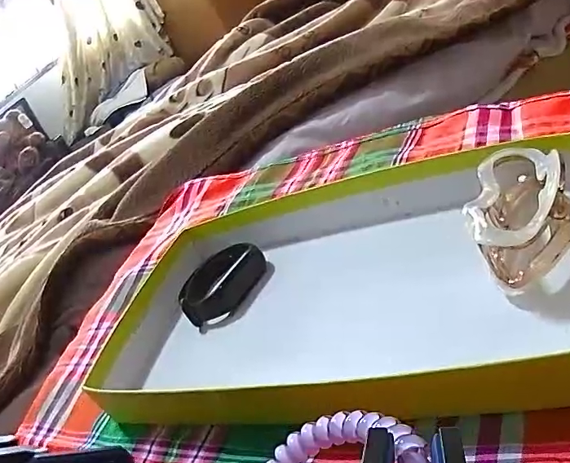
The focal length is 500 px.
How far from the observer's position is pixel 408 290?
244mm

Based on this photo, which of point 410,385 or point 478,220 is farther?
point 478,220

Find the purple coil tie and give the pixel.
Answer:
(320,432)

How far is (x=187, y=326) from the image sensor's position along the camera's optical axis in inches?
12.67

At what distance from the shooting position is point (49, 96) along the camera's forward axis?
232.5 cm

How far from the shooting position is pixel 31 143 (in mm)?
2153

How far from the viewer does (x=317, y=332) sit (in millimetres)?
253

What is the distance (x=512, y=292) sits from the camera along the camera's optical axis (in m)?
0.200

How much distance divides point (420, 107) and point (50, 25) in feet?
7.909

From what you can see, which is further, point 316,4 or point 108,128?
point 108,128

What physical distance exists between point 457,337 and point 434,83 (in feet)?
1.684

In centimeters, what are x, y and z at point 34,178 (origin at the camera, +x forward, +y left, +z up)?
(202.9, 112.0, 27.2)

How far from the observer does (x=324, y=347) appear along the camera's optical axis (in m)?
0.241

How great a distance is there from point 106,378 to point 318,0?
1.356 metres

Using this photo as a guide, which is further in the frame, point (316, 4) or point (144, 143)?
point (316, 4)

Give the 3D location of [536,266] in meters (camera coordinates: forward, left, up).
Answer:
(0.187, -0.102, -0.012)

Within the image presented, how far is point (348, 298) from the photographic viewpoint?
262 mm

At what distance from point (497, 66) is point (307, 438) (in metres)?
0.691
